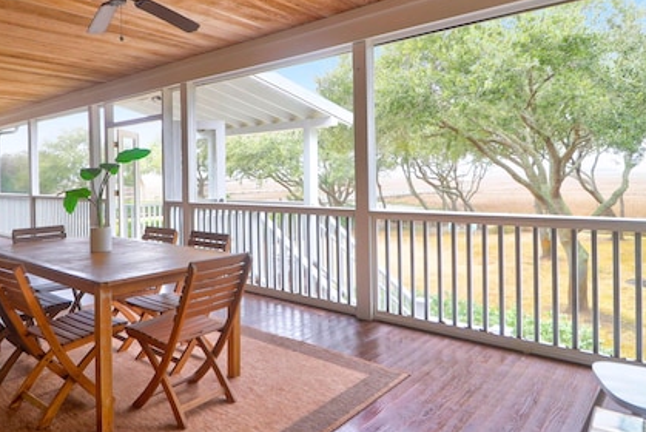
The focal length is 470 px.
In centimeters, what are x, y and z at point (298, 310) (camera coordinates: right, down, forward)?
(-23, 81, 415)

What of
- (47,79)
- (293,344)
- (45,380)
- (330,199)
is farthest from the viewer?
(330,199)

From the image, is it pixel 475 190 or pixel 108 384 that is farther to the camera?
pixel 475 190

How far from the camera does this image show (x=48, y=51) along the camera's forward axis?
444 centimetres

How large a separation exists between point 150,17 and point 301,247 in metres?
2.45

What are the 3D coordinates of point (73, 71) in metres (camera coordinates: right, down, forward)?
(-3.05, -1.76, 5.33)

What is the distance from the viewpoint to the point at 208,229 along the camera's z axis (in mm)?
5141

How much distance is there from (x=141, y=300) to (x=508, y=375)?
2.24 metres

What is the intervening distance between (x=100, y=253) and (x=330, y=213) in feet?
6.64

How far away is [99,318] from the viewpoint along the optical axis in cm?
208

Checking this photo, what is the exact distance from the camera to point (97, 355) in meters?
2.07

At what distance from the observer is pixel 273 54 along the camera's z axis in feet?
14.0

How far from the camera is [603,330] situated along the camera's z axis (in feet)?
14.6

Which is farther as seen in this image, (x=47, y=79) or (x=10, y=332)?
(x=47, y=79)

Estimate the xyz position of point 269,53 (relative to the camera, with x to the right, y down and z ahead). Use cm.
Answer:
(-52, -155, 430)

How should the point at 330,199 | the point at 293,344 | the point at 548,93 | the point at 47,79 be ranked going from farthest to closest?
the point at 330,199, the point at 47,79, the point at 548,93, the point at 293,344

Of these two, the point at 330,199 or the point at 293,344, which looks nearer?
the point at 293,344

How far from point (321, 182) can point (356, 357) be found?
4492mm

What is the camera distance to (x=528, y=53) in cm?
469

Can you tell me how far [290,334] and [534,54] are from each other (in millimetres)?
3534

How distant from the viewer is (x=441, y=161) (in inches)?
209

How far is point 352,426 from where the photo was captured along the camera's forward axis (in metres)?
2.24

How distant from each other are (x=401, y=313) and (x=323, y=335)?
2.32 feet
